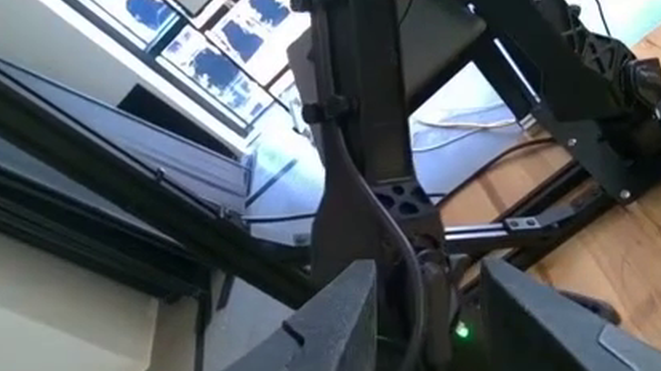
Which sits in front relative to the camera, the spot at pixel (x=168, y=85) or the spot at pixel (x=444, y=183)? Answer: The spot at pixel (x=444, y=183)
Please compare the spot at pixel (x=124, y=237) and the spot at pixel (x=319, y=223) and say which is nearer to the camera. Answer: The spot at pixel (x=319, y=223)
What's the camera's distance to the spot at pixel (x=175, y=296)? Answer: 3.30 m
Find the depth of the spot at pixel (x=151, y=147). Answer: 2.99 m
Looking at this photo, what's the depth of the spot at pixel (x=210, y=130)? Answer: 3.53 m
